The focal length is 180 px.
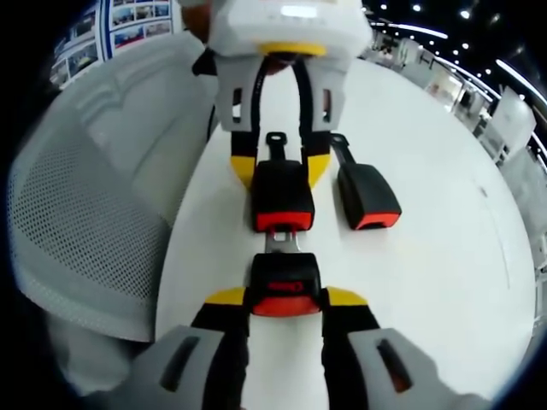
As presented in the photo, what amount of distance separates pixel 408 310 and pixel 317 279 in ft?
0.352

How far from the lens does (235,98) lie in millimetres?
105

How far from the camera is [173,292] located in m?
0.125

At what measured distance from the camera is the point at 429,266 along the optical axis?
5.51 inches

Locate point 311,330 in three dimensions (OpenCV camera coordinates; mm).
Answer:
(25, 94, 115)

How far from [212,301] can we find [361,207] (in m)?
0.131

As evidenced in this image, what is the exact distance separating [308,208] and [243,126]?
0.079 metres

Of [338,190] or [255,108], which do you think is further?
[338,190]

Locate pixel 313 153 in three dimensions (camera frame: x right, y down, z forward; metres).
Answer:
(0.028, -0.046, 0.141)

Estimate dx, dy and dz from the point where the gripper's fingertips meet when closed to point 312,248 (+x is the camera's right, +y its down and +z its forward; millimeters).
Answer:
(25, -28, 27)

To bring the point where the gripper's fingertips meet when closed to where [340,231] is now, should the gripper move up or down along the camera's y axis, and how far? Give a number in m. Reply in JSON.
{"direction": "up", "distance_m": 0.041}

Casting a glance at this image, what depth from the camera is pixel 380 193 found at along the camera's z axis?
0.150 m

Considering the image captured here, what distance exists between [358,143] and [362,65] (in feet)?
3.461

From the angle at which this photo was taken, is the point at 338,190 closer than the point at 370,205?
No

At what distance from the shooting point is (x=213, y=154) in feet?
0.711

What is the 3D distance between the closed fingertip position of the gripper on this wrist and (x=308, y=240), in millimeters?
52

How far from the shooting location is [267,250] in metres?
0.141

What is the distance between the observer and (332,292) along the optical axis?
0.313 feet

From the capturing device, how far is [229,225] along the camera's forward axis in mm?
163

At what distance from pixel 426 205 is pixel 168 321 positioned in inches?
12.51

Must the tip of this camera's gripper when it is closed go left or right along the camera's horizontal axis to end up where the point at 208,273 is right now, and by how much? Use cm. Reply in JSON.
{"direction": "left", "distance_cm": 6.3}

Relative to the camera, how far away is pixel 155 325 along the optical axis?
105 mm

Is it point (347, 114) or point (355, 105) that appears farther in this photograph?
point (355, 105)

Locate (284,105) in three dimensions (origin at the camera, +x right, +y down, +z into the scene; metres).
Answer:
(0.010, -0.196, 0.299)

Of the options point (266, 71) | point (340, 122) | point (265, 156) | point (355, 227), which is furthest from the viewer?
point (340, 122)

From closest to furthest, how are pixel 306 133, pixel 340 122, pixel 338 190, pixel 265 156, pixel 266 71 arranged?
1. pixel 266 71
2. pixel 306 133
3. pixel 338 190
4. pixel 265 156
5. pixel 340 122

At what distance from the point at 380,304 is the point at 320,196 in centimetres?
12.2
